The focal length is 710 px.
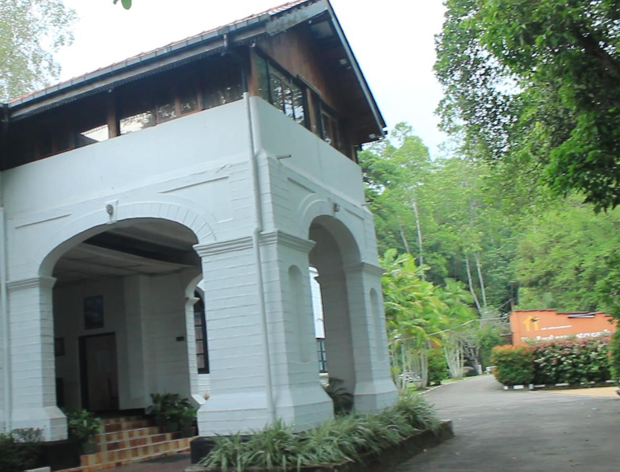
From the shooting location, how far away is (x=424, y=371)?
92.4 feet

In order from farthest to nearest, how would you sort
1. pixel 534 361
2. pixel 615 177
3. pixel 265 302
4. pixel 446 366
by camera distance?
pixel 446 366, pixel 534 361, pixel 265 302, pixel 615 177

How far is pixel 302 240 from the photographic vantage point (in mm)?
10250

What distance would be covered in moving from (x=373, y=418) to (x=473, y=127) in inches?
357

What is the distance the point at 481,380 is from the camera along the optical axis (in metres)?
29.2

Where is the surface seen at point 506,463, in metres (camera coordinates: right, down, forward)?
(2.53, 2.92, 9.14)

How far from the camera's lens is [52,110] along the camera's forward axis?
11.6 meters

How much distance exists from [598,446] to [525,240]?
87.6 ft

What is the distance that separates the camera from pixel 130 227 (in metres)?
12.9

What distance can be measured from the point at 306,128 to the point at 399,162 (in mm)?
33420

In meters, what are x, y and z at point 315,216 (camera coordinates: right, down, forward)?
(0.08, -0.31, 11.14)

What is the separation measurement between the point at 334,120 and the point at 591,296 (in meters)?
16.7

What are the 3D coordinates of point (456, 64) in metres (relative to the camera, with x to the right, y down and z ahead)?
(3.50, -4.09, 17.02)

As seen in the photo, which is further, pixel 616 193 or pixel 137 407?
pixel 137 407

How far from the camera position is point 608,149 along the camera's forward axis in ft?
26.2

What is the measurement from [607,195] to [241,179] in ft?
15.3

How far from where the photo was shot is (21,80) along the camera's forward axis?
80.4 feet

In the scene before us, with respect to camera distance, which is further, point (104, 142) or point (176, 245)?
point (176, 245)

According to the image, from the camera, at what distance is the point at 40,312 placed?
35.9 feet

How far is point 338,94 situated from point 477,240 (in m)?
34.0

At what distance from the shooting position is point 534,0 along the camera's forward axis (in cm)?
884

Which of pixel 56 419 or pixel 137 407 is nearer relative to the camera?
pixel 56 419

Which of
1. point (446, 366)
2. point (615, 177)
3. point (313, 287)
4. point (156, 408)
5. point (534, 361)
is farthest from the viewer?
point (446, 366)
